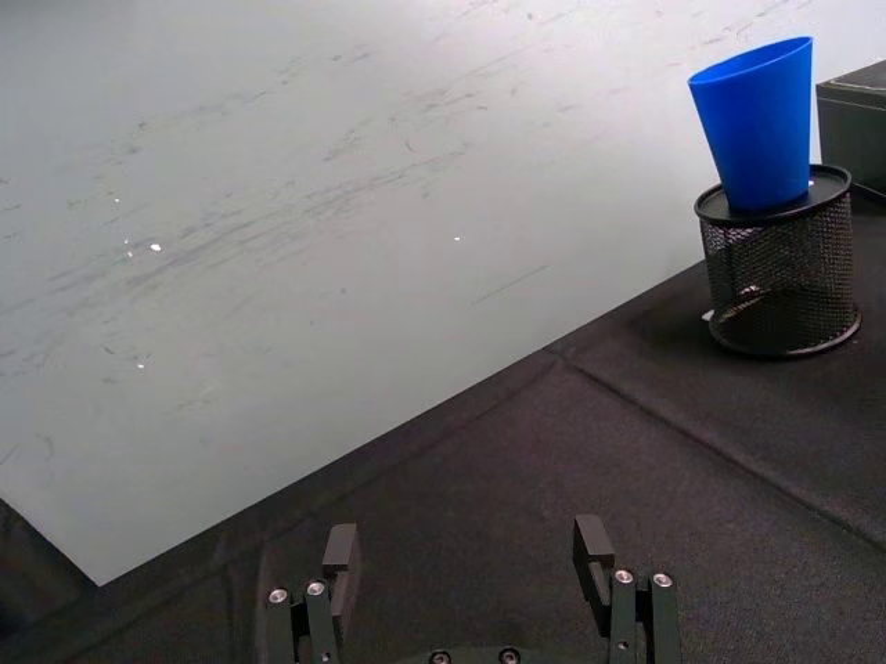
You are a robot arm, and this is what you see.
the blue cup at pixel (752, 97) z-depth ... 29.1 centimeters
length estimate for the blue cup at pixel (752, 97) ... 9.4 centimeters
